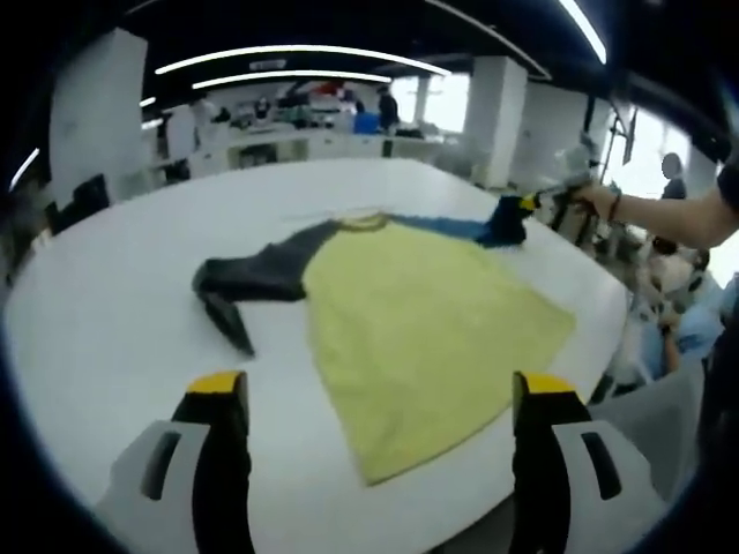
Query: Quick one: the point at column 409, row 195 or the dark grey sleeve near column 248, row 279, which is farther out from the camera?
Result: The point at column 409, row 195
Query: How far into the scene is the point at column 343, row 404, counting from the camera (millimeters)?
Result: About 203 millimeters
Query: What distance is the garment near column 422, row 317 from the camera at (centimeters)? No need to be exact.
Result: About 30 centimeters
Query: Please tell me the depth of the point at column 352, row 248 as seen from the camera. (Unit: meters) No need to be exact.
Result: About 0.41 meters
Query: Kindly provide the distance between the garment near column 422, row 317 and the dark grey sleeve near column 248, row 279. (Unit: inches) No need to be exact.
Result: About 9 inches
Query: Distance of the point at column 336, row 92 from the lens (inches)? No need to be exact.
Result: About 176 inches
